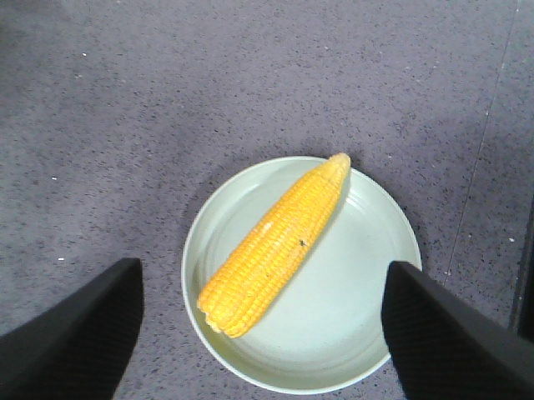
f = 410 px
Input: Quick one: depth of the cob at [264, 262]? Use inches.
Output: 12.5 in
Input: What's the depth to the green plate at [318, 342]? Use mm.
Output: 332 mm
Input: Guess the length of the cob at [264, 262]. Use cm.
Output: 18.0 cm
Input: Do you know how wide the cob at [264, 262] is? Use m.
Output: 0.047 m
